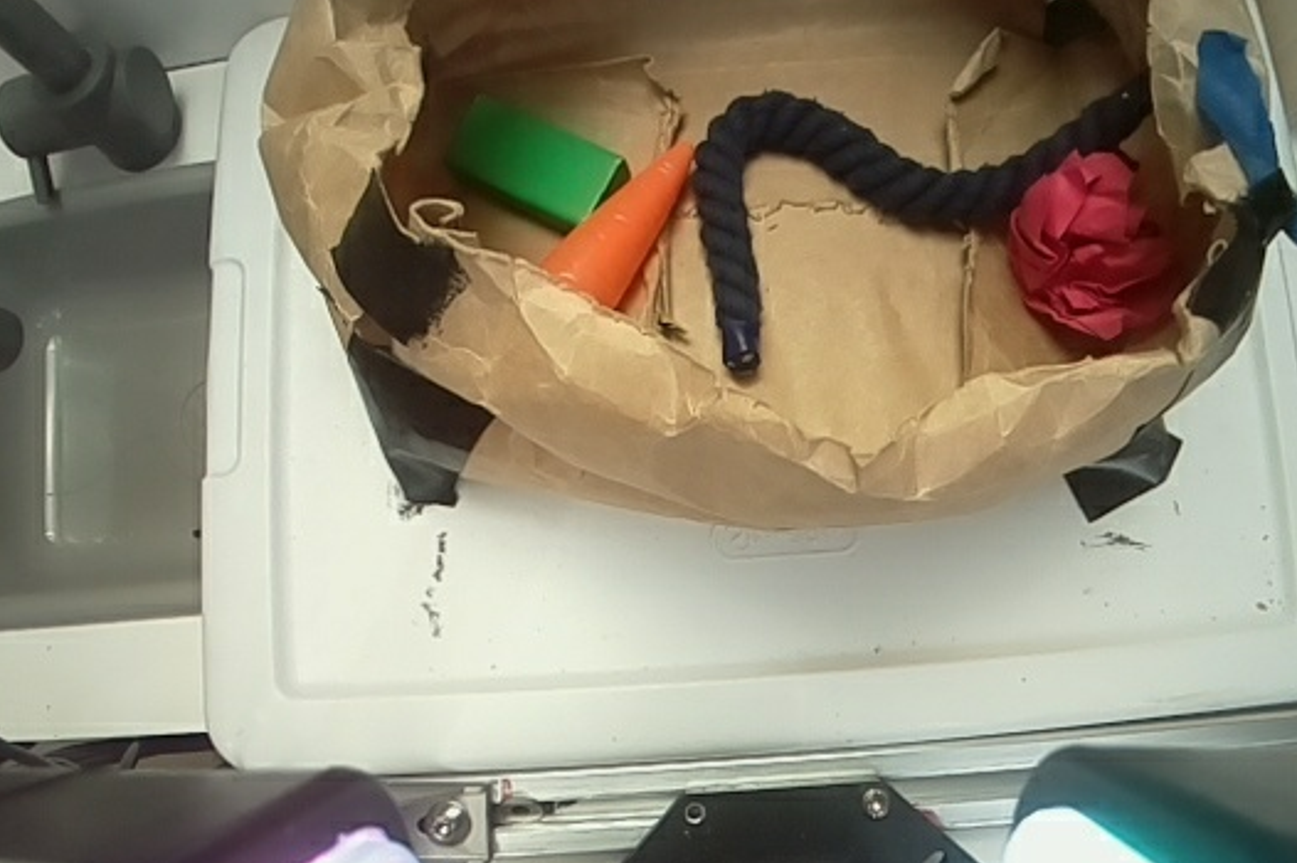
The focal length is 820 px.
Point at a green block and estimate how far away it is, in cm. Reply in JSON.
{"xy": [519, 156], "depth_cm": 28.2}
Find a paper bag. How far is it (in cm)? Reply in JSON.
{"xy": [918, 321], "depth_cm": 28.1}
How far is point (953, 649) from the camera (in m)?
0.276
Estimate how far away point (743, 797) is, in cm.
27.1
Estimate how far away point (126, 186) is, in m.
0.333
